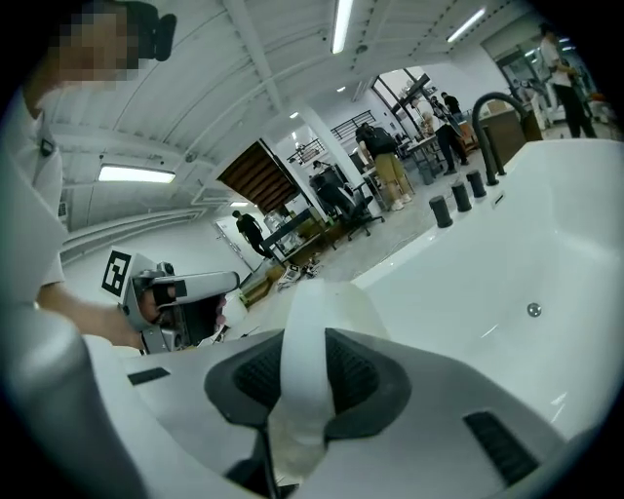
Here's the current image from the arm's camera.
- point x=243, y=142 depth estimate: 2.23 m
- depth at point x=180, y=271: 2.33 m
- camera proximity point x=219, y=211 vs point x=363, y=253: point x=363, y=253
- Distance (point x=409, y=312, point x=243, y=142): 3.34 m
